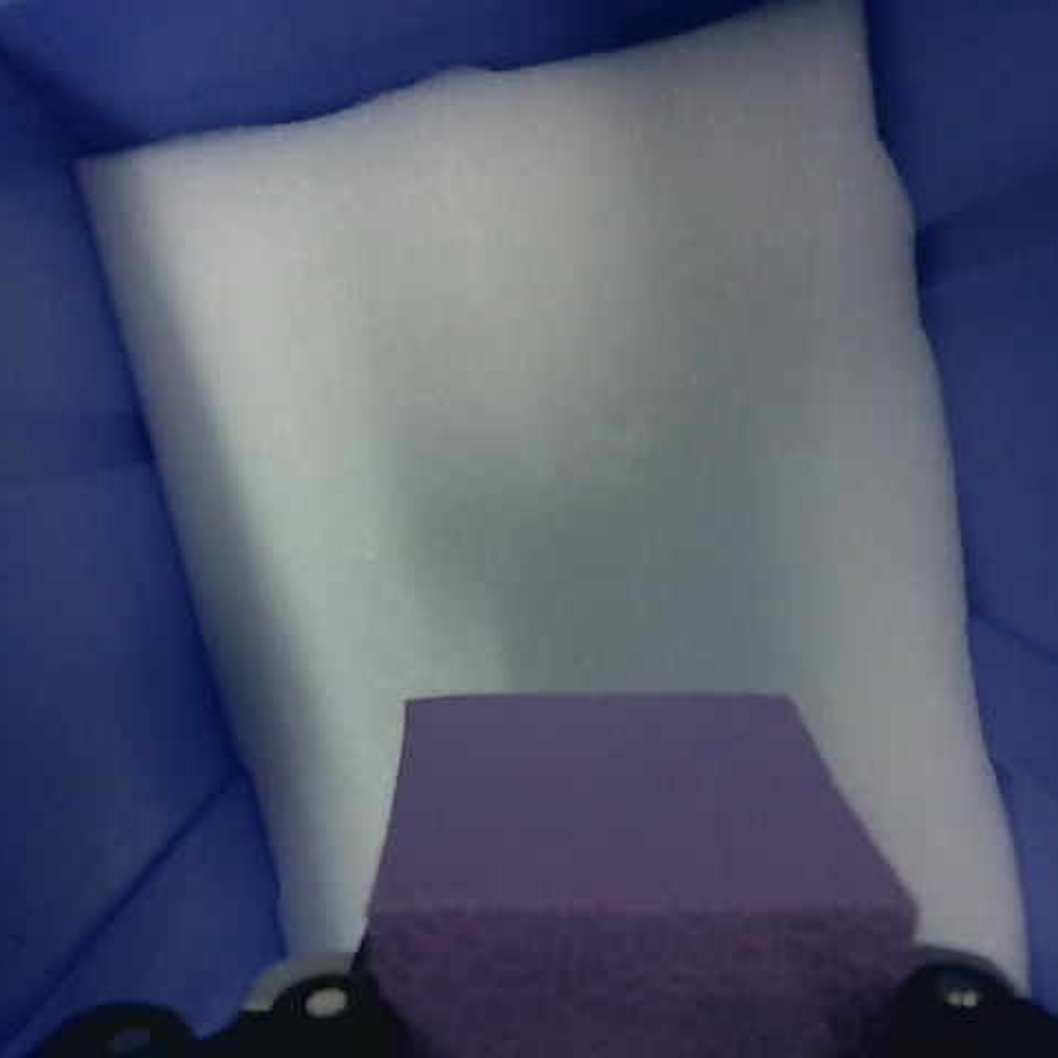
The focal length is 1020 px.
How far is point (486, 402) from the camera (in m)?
0.223
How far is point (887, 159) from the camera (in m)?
0.214
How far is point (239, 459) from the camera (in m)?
0.226
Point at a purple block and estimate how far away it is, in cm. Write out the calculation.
Location: (644, 876)
Edges: (380, 876), (893, 876)
Span in the image = 893 - 380 = 513 px
Real span: about 6.4 cm
Depth = focal length * real span / span in the image = 1020 * 6.4 / 513 = 12.7 cm
